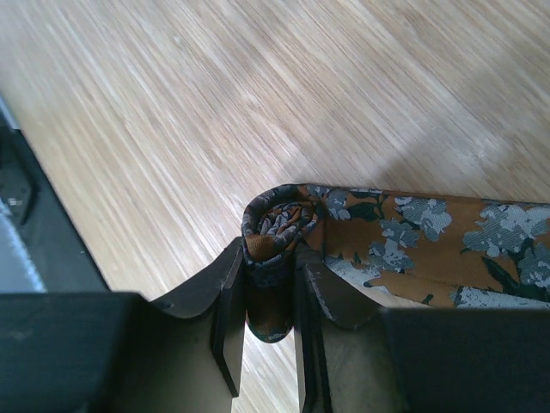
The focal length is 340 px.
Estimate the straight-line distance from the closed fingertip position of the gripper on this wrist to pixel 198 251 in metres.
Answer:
0.083

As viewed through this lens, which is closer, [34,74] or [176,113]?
[176,113]

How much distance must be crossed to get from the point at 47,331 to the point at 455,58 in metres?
0.140

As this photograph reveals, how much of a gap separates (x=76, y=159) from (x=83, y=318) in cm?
29.6

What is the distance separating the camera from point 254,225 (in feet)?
0.445

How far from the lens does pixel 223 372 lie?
0.236ft

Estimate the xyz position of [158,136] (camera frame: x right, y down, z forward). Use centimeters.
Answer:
(-7.7, -4.5, 21.9)

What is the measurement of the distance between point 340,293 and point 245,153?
0.113 meters

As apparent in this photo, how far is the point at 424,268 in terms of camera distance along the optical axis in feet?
0.414

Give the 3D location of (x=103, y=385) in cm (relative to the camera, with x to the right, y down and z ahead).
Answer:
(-1.5, 1.6, 3.0)

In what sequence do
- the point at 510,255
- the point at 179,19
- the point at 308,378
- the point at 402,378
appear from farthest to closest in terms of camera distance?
the point at 179,19 → the point at 510,255 → the point at 308,378 → the point at 402,378

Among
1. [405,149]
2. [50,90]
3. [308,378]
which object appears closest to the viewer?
[308,378]

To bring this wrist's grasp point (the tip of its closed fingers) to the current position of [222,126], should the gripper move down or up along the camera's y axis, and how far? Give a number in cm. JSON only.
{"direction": "up", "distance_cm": 6.2}

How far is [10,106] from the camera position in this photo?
0.340 m

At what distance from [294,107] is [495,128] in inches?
3.27

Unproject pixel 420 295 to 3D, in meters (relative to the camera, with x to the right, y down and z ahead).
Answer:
(0.057, 0.036, 0.133)

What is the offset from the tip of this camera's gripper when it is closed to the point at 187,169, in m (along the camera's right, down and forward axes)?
(-0.052, -0.040, 0.059)

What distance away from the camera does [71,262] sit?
32.0 centimetres

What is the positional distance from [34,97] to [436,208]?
0.353 metres

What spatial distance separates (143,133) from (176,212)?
0.058 m

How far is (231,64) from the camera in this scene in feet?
0.579

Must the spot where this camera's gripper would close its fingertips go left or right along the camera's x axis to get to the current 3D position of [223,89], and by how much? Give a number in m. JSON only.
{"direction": "left", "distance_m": 0.026}

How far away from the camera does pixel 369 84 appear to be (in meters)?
0.139

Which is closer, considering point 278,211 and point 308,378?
point 308,378

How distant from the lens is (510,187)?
4.64 inches

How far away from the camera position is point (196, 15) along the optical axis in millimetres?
184

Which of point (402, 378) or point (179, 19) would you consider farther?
point (179, 19)
